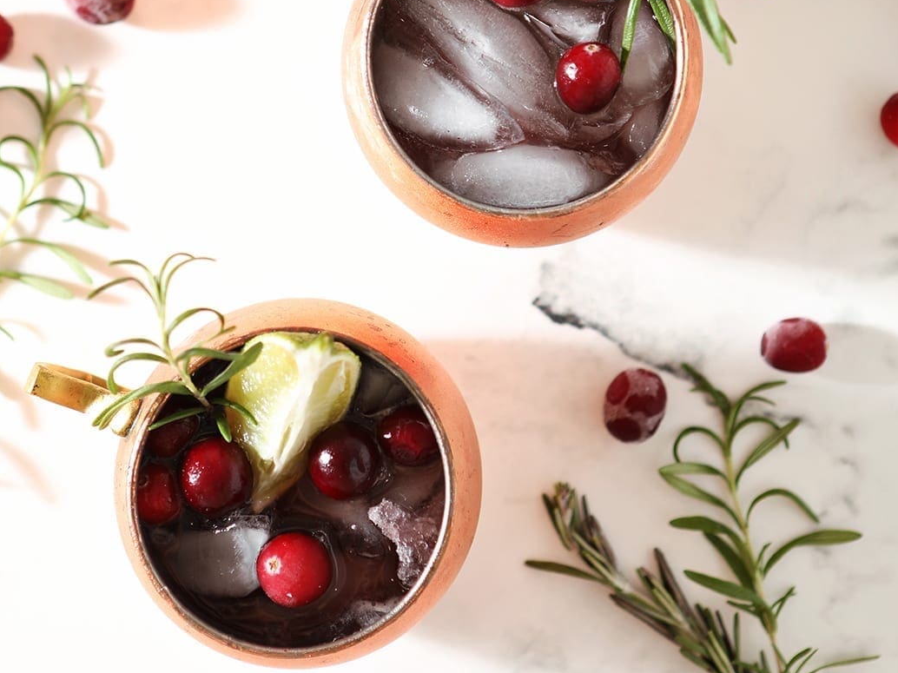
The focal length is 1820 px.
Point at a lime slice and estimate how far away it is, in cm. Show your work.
Location: (289, 404)
Opposite edges: (254, 510), (321, 333)
Apparent span = √((321 − 254)² + (510 − 333)²) = 189 px
Actual span ≈ 4.8 cm
Distance = focal length × actual span / apparent span = 1820 × 4.8 / 189 = 46.2 cm
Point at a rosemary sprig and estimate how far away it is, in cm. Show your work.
Location: (172, 352)
Opposite edges: (131, 258), (227, 439)
Apparent span = √((227 − 131)² + (439 − 258)²) = 205 px
Actual span ≈ 5.2 cm
Distance = focal length × actual span / apparent span = 1820 × 5.2 / 205 = 46.2 cm
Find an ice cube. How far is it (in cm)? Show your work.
Location: (520, 177)
Opposite edges: (434, 177), (606, 175)
Apparent span = √((606 − 434)² + (177 − 175)²) = 172 px
Actual span ≈ 4.5 cm
Distance = focal length × actual span / apparent span = 1820 × 4.5 / 172 = 47.6 cm
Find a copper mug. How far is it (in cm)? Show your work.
Location: (352, 335)
Opposite edges: (26, 388), (479, 494)
Apparent span = √((479 − 26)² + (494 − 388)²) = 465 px
Actual span ≈ 12.0 cm
Distance = focal length × actual span / apparent span = 1820 × 12.0 / 465 = 47.0 cm
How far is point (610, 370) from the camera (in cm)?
55.2
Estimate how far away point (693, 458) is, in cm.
55.3
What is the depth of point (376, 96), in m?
0.47
